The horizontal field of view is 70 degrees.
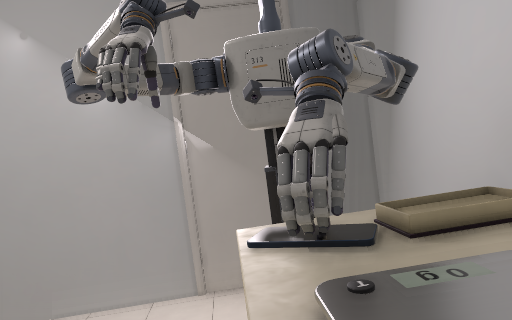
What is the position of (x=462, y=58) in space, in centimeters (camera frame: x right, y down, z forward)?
(90.2, -44.4, 158.5)

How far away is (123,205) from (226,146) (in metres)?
0.821

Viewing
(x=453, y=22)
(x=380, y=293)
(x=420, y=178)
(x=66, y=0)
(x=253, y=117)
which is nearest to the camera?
(x=380, y=293)

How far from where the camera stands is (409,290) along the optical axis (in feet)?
0.734

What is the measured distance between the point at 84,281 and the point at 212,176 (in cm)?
113.6

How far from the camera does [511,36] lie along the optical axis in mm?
1313

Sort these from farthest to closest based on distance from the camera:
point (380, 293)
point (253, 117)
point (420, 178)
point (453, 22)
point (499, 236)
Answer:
point (420, 178)
point (453, 22)
point (253, 117)
point (499, 236)
point (380, 293)

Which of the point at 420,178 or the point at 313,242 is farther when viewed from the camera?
the point at 420,178

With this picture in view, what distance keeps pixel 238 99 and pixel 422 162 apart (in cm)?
137.9

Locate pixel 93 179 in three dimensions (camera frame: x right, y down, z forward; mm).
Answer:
(-1115, 134, 2488)

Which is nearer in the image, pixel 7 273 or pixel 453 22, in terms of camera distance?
pixel 453 22

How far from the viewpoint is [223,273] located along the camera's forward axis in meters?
2.586

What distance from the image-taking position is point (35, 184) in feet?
8.058

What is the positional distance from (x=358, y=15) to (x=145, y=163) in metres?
1.843

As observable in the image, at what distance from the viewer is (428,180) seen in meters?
1.985

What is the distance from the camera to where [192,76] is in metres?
1.073

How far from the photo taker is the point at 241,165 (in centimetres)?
257.6

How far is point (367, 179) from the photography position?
2.657 m

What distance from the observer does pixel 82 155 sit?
2.478 m

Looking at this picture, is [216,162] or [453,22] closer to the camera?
[453,22]

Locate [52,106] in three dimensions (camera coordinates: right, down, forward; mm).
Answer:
(-1376, -362, 2452)

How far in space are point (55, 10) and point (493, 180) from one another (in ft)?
8.975

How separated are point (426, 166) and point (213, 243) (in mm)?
1477
